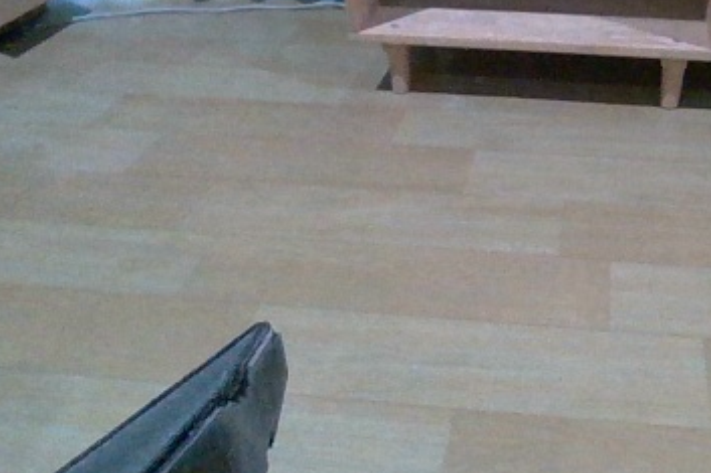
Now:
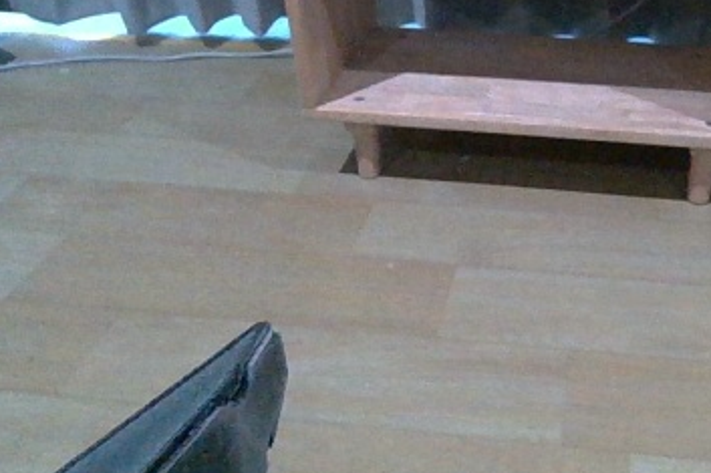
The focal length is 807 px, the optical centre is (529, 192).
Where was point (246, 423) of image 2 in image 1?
on the gripper
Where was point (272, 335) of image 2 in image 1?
on the gripper
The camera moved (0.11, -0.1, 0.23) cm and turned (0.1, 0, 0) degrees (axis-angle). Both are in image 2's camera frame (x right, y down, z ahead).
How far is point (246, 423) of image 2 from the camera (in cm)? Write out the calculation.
Same point in image 1: it moves with the camera, so can't triangulate
Depth ≈ 8.9 cm
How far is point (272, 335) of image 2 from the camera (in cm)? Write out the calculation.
Same point in image 1: it moves with the camera, so can't triangulate
Depth ≈ 9.7 cm
